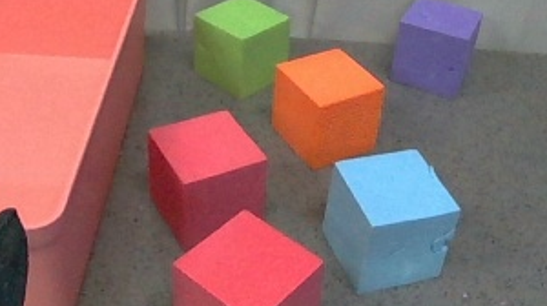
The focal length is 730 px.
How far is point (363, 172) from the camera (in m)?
0.456
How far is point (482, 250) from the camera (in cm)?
49.3
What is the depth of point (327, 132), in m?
0.538
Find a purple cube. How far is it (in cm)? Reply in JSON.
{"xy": [438, 31], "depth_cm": 62.7}
